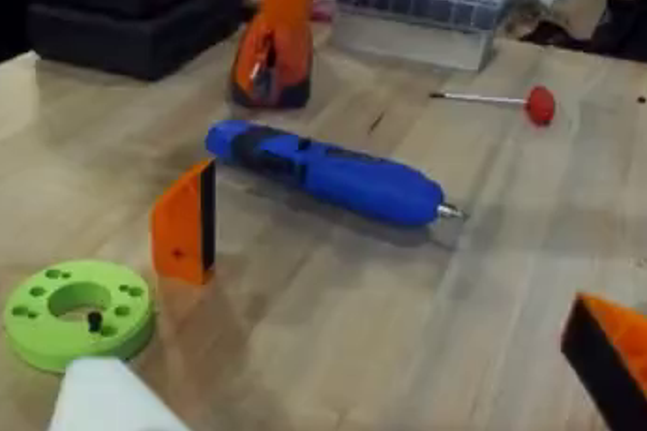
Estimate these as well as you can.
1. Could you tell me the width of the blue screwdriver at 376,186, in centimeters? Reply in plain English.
The real width of the blue screwdriver at 376,186 is roughly 4.2 cm.
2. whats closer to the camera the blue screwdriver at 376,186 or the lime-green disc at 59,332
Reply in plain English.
Of the two, the blue screwdriver at 376,186 and the lime-green disc at 59,332, the one nearest the camera is the lime-green disc.
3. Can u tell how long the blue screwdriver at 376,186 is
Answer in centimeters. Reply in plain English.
Physically, the blue screwdriver at 376,186 is about 21.6 cm in length.
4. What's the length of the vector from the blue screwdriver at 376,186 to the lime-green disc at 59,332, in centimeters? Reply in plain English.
Between the blue screwdriver at 376,186 and the lime-green disc at 59,332, the distance is 25.5 cm.
